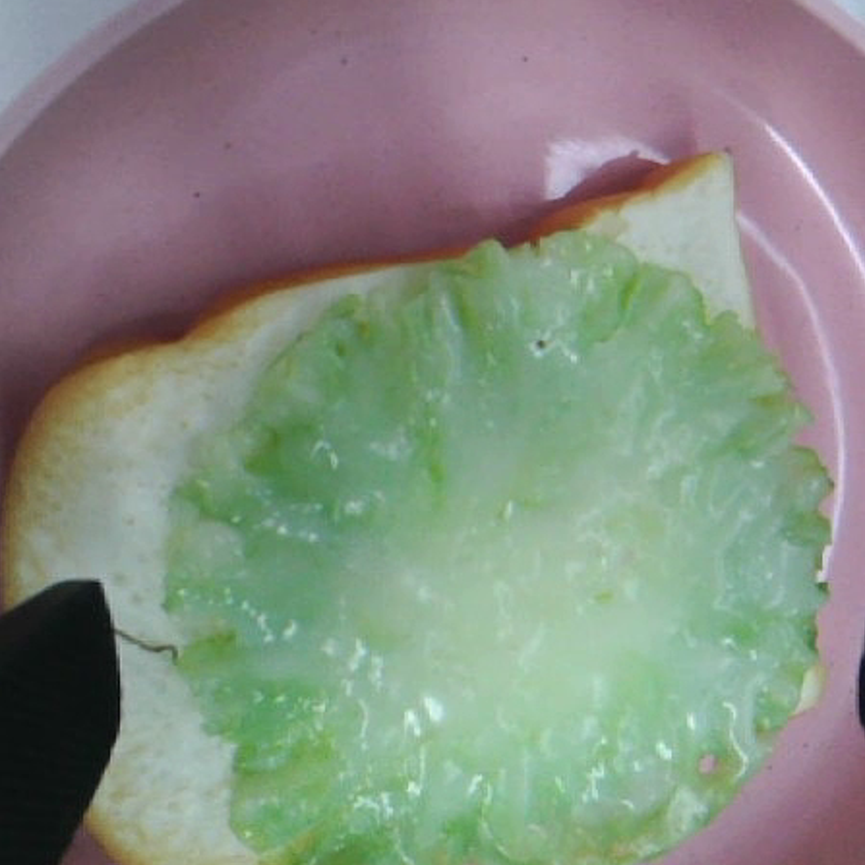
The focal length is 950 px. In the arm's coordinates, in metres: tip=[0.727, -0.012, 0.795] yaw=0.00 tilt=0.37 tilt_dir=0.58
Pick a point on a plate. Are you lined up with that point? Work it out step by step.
Plate: at (264, 124)
Spot straight below the gripper: (418, 552)
Gap right in the picture ≈ -0.021 m
Gap up in the picture ≈ 0.068 m
Picture right, in the arm's axes = (cos(yaw), sin(yaw)) = (cos(0.00), sin(0.00)) = (1.000, 0.000)
Picture up, in the arm's axes = (-sin(yaw), cos(yaw)) = (0.000, 1.000)
Move = gap right * picture right + gap up * picture up = -0.021 * (1.000, 0.000) + 0.068 * (0.000, 1.000) = (-0.021, 0.068) m
Target = tip + move = (0.727, -0.012) + (-0.021, 0.068) = (0.706, 0.056) m
Distance to move = sqrt((-0.021)^2 + 0.068^2) = 0.071 m
Lined up (within 0.02 m)? 0.071 >= 0.02, so no
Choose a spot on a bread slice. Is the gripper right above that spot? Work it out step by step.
Bread slice: at (109, 442)
Spot straight below the gripper: (418, 552)
Gap right in the picture ≈ -0.045 m
Gap up in the picture ≈ 0.020 m
Picture right, in the arm's axes = (cos(yaw), sin(yaw)) = (cos(0.00), sin(0.00)) = (1.000, 0.000)
Picture up, in the arm's axes = (-sin(yaw), cos(yaw)) = (0.000, 1.000)
Move = gap right * picture right + gap up * picture up = -0.045 * (1.000, 0.000) + 0.020 * (0.000, 1.000) = (-0.045, 0.020) m
Target = tip + move = (0.727, -0.012) + (-0.045, 0.020) = (0.682, 0.008) m
Distance to move = sqrt((-0.045)^2 + 0.020^2) = 0.049 m
Lined up (within 0.02 m)? 0.049 >= 0.02, so no
